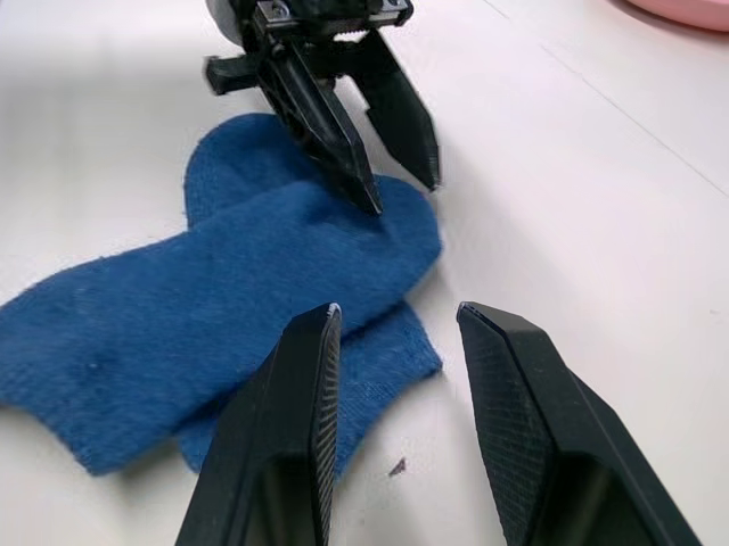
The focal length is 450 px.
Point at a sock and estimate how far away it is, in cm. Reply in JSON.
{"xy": [130, 340], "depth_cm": 13.9}
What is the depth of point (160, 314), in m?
0.147
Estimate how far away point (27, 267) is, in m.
0.169
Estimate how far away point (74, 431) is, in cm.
12.1
